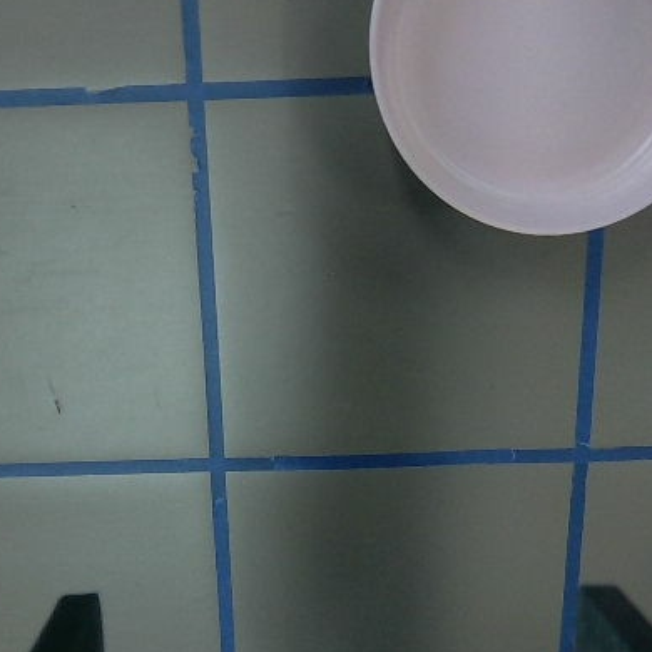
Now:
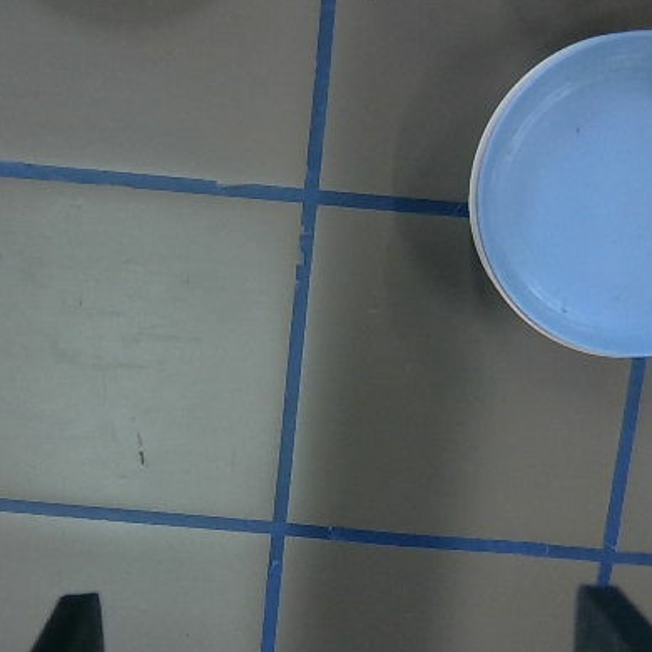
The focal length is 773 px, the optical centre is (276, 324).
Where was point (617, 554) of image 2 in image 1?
[592, 451]
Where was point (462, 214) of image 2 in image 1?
[368, 91]
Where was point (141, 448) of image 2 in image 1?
[54, 397]
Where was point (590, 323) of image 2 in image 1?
[529, 198]
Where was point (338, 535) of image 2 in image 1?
[281, 464]
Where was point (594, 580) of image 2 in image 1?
[566, 481]
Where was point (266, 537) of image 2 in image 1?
[205, 475]
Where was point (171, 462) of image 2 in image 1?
[89, 407]
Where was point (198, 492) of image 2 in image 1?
[123, 436]
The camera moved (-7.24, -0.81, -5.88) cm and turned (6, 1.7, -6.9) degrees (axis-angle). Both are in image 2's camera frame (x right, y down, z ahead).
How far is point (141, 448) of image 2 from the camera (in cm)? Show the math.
In image 1: (54, 397)
Lens distortion: small
Corrected for the turn = (54, 397) rotated by (-6, -1.7, 6.9) degrees = (13, 451)
Parallax in x = 13 - 141 = -128 px
Pixels from centre = 13 - 276 = -263 px
Depth = (focal length × move right - pixels from centre × move ahead) / parallax = (773 × (-7.24) - (-263) × (-5.88)) / (-128) = (-5596.52 - 1546.44) / (-128) = -7142.96 / (-128) = 55.8 cm
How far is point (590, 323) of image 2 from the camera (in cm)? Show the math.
In image 1: (529, 198)
Lens distortion: small
Corrected for the turn = (529, 198) rotated by (-6, -1.7, 6.9) degrees = (510, 310)
Parallax in x = 510 - 590 = -80 px
Pixels from centre = 510 - 276 = 234 px
Depth = (focal length × move right - pixels from centre × move ahead) / parallax = (773 × (-7.24) - 234 × (-5.88)) / (-80) = (-5596.52 - (-1375.92)) / (-80) = -4220.6 / (-80) = 52.8 cm
